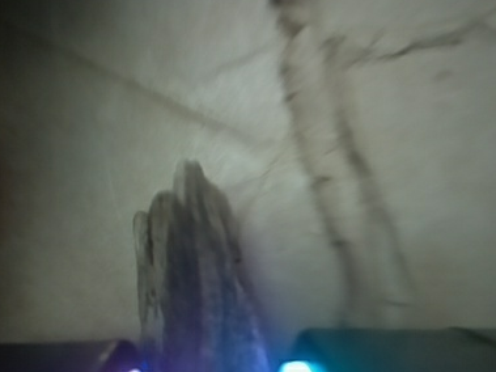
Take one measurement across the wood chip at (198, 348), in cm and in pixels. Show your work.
Physical size ~ 2.2 cm
Edges: (142, 359), (264, 337)
Size in the image = sqrt((264 - 142)**2 + (359 - 337)**2) = 124 px
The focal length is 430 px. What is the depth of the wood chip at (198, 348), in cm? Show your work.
Distance from the camera = focal length * physical size / size in the image = 430 * 2.2 / 124 = 7.6 cm
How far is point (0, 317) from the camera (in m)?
0.08
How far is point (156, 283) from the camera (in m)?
0.08
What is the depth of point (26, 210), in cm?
8.3
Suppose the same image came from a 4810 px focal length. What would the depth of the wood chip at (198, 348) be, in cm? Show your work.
Distance from the camera = focal length * physical size / size in the image = 4810 * 2.2 / 124 = 85.3 cm
